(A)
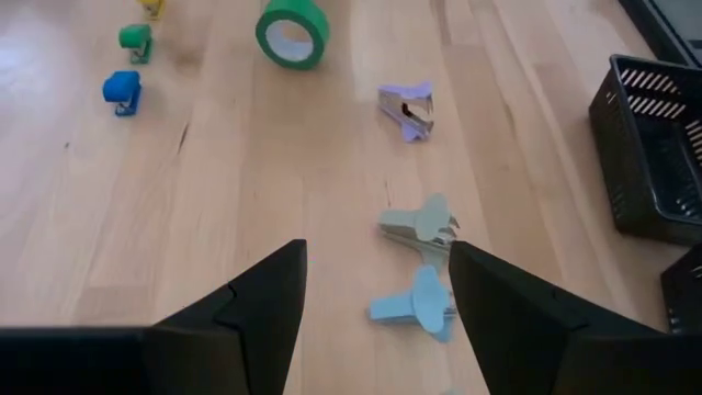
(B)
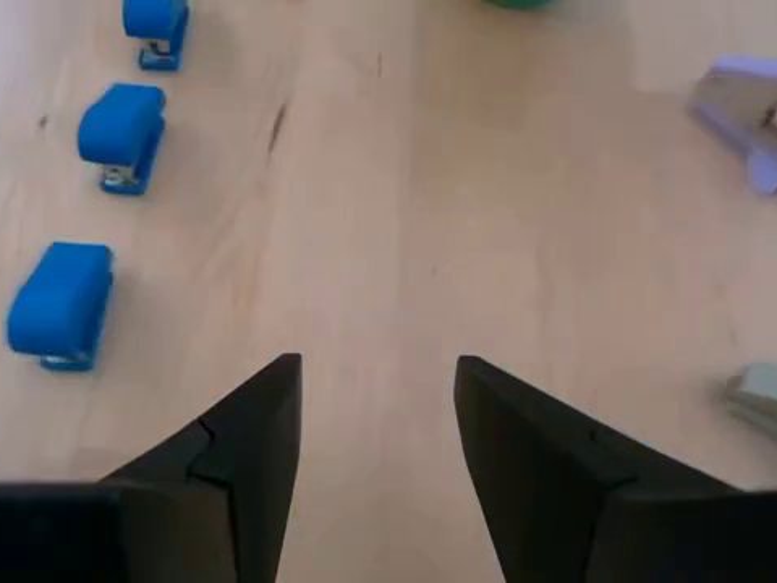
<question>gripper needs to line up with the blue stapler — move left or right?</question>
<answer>left</answer>
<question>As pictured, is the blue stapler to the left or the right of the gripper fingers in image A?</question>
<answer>left</answer>
